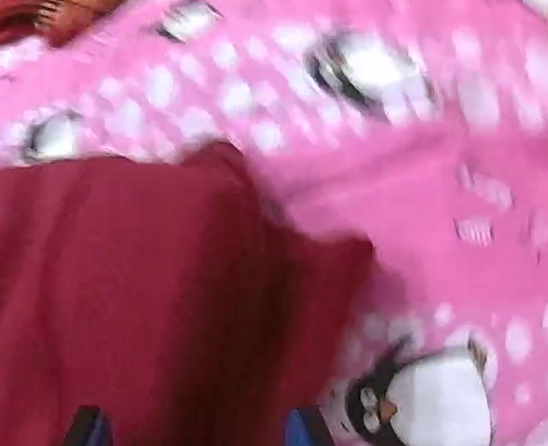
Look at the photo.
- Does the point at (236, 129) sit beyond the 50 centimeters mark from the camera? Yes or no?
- no
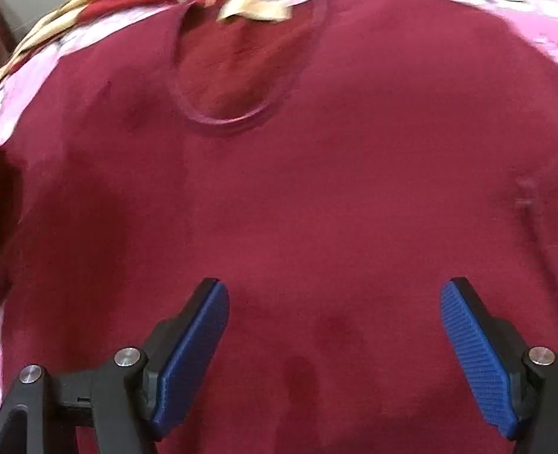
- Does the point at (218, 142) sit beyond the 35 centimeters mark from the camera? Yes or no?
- no
